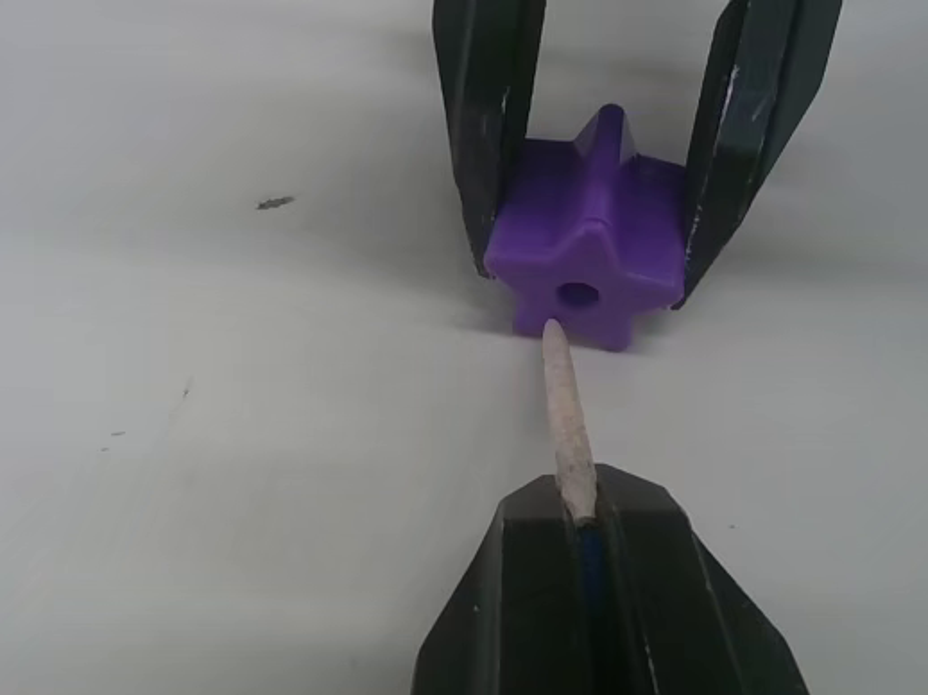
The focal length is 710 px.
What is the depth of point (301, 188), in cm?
15.0
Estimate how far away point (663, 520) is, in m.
0.07
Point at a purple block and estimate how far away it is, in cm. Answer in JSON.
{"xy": [586, 246], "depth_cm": 10.8}
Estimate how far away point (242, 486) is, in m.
0.12
